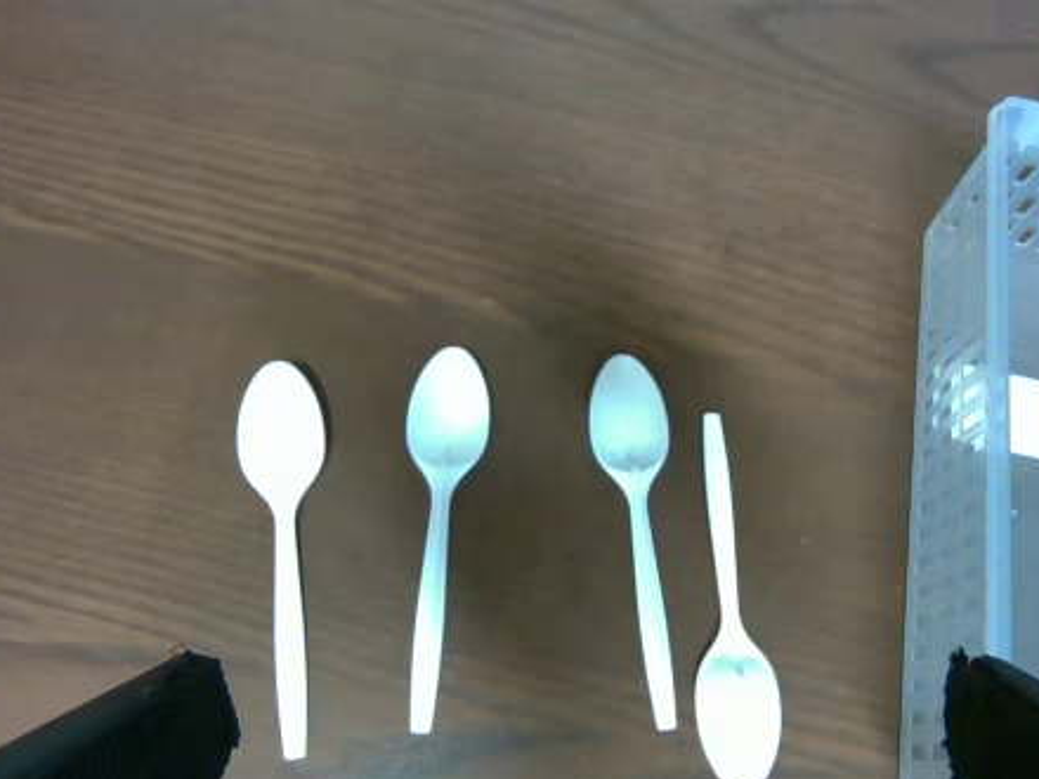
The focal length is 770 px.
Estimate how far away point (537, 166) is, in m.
0.421
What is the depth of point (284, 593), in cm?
32.3
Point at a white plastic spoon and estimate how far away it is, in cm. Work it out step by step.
Location: (282, 433)
Opposite edges: (281, 362), (281, 751)
Size in the image = 751 - 362 = 389 px
Real size ≈ 16.7 cm
Depth = focal length · real size / size in the image = 770 · 16.7 / 389 = 33.1 cm
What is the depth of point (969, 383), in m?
0.333
